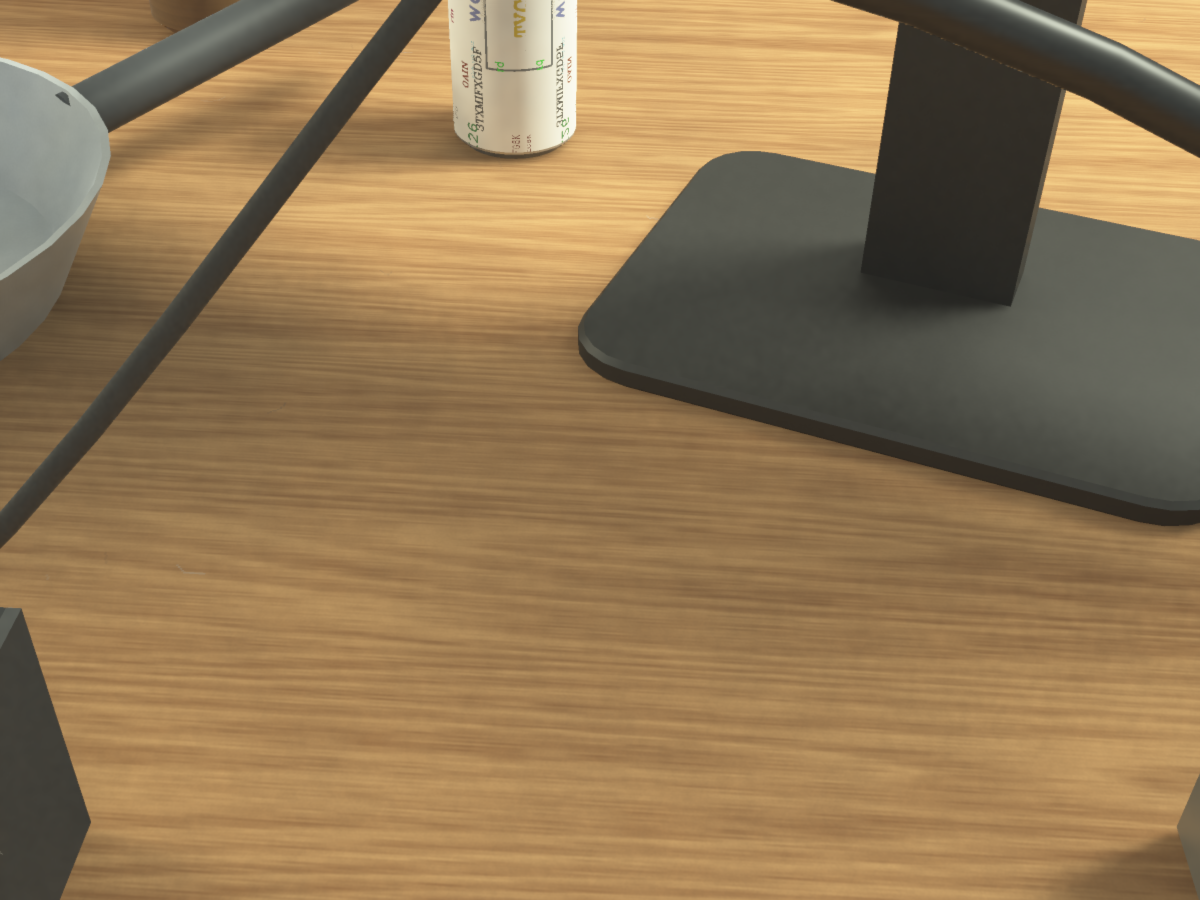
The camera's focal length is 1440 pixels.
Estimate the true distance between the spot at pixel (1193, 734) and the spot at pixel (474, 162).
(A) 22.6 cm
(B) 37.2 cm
(B)
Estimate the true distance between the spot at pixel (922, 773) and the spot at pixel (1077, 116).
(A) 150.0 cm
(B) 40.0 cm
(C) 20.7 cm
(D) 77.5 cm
(B)
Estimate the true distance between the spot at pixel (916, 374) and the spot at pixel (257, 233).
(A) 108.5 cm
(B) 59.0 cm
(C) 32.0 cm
(C)
